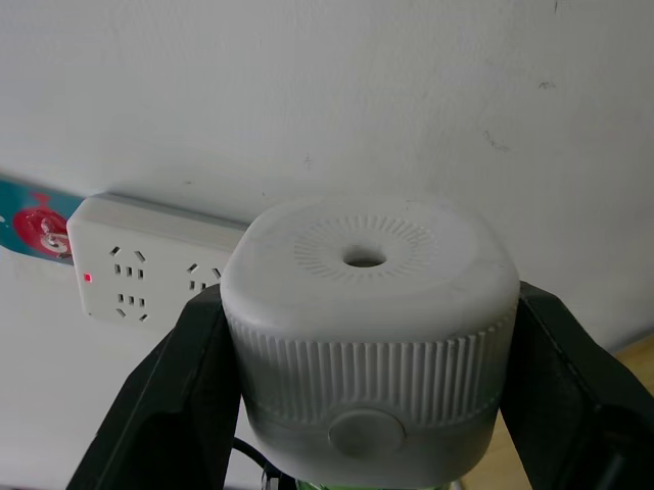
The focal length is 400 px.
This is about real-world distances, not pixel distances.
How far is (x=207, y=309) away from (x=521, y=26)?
0.16 m

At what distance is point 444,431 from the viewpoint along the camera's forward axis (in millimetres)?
71

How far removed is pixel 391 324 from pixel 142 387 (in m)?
0.04

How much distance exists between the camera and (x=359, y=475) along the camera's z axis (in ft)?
0.25

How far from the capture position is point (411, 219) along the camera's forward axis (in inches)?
3.57

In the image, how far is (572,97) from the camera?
0.556 feet

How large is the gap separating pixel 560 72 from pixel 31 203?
281 mm

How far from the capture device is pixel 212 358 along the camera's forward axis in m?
0.07

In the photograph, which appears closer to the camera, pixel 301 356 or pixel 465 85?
pixel 301 356

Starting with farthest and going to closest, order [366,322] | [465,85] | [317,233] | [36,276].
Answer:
1. [36,276]
2. [465,85]
3. [317,233]
4. [366,322]

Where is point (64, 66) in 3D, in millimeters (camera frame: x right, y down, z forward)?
(-122, -85, 183)

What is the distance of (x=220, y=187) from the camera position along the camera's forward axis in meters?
0.21

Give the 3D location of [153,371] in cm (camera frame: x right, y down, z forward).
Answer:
(-2.8, 2.0, 6.4)

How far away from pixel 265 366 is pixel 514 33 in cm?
15.9

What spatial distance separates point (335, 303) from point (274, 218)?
3.6 cm

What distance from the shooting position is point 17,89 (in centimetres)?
19.4

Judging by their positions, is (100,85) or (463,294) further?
(100,85)

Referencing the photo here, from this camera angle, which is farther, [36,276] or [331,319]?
[36,276]

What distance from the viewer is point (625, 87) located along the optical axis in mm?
164

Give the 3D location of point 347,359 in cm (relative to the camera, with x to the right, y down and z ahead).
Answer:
(0.4, 1.8, 6.4)

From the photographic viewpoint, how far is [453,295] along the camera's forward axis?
66 mm

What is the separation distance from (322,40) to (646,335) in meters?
0.28

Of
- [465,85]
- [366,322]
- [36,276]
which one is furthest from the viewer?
[36,276]
